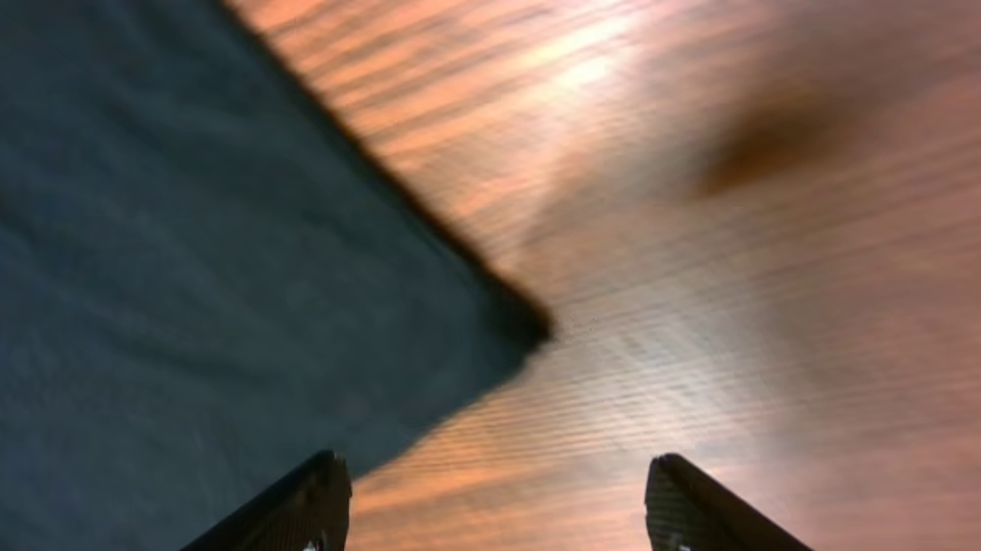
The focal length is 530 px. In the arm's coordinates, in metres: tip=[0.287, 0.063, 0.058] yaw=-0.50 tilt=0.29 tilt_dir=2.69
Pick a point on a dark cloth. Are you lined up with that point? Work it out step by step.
Dark cloth: at (244, 322)
Where the gripper would land: (564, 312)
Error right in the picture ≈ -0.122 m
Error up in the picture ≈ -0.025 m
Picture right, in the arm's axes = (cos(yaw), sin(yaw)) = (cos(-0.50), sin(-0.50)) = (0.878, -0.479)
Picture up, in the arm's axes = (-sin(yaw), cos(yaw)) = (0.479, 0.878)
Move = error right * picture right + error up * picture up = -0.122 * (0.878, -0.479) + (-0.025) * (0.479, 0.878) = (-0.119, 0.036) m
New position = tip + move = (0.287, 0.063) + (-0.119, 0.036) = (0.168, 0.099) m
Length of the move = sqrt((-0.119)^2 + 0.036^2) = 0.124 m
Lined up (within 0.02 m)? 0.124 >= 0.02, so no
